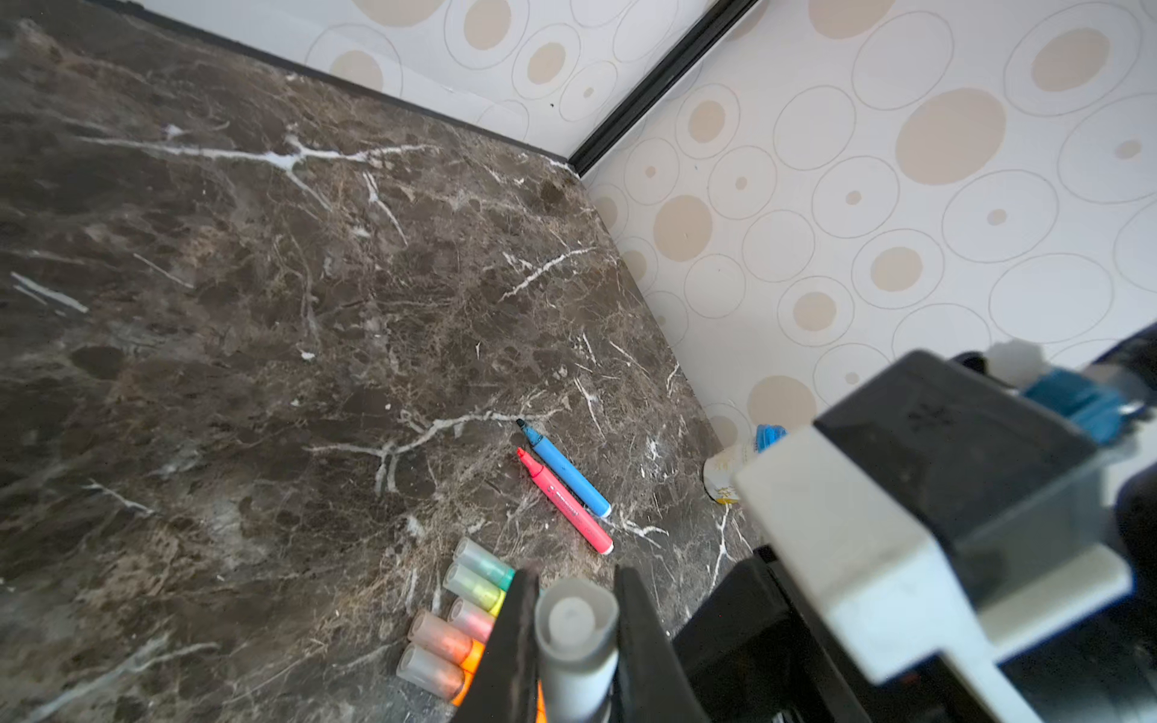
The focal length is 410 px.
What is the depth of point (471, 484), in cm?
30.2
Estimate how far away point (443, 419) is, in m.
0.308
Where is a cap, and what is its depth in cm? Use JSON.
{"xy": [472, 553], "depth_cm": 26.7}
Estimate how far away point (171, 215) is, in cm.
23.3
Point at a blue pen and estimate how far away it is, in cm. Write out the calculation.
Pixel: (572, 478)
Edge pixels: (516, 420), (607, 515)
Apparent span = √((607 - 516)² + (515 - 420)²) = 132 px
True span ≈ 12.1 cm
Depth = focal length · true span / apparent span = 410 · 12.1 / 132 = 37.6 cm
